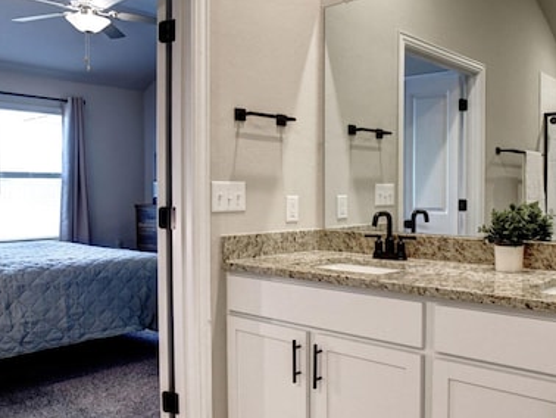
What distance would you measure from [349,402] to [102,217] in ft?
18.8

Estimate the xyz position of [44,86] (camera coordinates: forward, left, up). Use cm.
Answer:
(675, 234, 123)

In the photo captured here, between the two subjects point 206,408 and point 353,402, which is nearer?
point 353,402

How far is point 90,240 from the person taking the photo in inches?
275

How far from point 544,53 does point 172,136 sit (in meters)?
1.34

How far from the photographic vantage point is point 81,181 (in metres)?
6.88

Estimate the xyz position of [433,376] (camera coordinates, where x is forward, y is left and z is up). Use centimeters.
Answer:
(170, -44, -48)

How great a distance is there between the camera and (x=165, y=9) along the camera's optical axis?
235 cm

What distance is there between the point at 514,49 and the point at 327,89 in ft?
2.74

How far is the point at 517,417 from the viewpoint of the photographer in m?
1.50

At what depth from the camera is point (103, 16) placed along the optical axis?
14.5 feet

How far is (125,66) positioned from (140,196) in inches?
58.9

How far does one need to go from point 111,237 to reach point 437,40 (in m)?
5.58

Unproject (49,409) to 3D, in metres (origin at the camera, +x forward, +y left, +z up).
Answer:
(3.24, 1.15, -1.03)

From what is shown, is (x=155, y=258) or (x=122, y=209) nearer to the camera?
(x=155, y=258)

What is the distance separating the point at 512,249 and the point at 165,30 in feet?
4.74

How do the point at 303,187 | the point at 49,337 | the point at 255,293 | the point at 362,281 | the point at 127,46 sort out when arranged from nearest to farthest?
the point at 362,281 < the point at 255,293 < the point at 303,187 < the point at 49,337 < the point at 127,46

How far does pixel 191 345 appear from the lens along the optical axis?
227 cm

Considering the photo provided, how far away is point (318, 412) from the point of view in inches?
79.3

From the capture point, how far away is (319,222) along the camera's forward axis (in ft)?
8.93

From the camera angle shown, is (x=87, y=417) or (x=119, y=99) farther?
(x=119, y=99)

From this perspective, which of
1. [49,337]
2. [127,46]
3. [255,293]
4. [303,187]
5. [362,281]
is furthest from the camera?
[127,46]

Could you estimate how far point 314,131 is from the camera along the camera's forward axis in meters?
2.71
